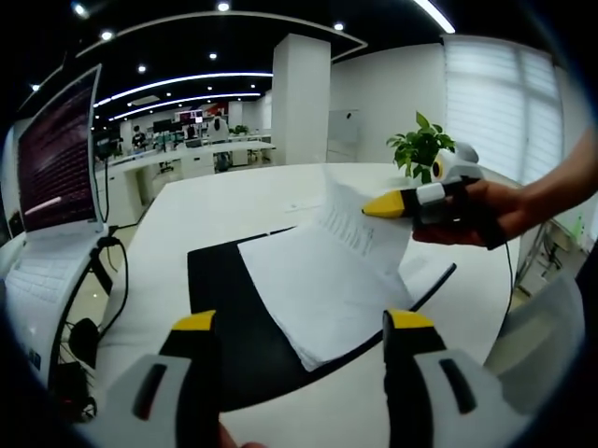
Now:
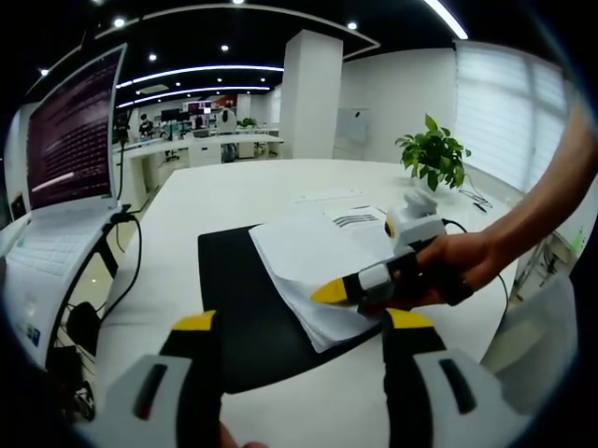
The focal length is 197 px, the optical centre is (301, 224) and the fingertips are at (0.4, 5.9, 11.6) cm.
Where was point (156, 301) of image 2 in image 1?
[149, 320]
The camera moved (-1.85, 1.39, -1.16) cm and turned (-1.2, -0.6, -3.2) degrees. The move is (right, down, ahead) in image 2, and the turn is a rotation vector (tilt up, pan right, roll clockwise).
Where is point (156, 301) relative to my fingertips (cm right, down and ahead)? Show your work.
Match in image 1: (149, 320)
Lens distortion: too large to triangulate
Depth by eye ≈ 21.9 cm
Right of the camera ≈ -21.7 cm
Down from the camera ≈ 11.7 cm
Offset = (right, down, depth) - fingertips = (-21.7, 11.7, 21.9) - (0.4, 5.9, 11.6) = (-22.1, 5.8, 10.3) cm
Between the fingers? no
